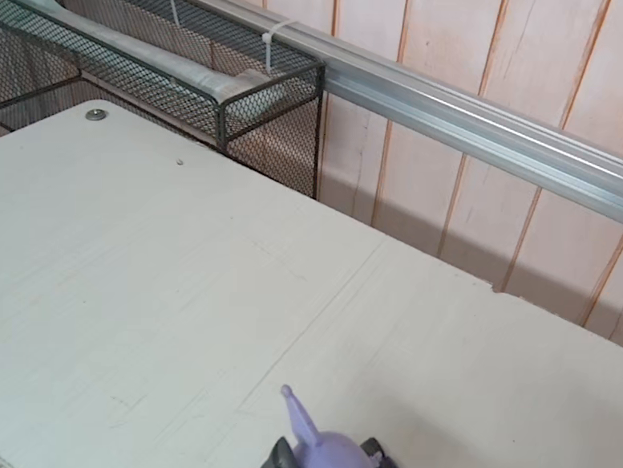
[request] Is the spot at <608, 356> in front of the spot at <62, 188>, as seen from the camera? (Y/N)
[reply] Y
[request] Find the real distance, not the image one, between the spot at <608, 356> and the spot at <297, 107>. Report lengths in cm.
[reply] 28.8
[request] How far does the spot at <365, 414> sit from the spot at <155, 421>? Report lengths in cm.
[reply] 8.5
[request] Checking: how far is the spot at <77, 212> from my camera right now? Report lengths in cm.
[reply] 33.1
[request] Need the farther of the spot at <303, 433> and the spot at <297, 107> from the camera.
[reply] spot at <297, 107>
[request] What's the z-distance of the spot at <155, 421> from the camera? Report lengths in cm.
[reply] 22.8
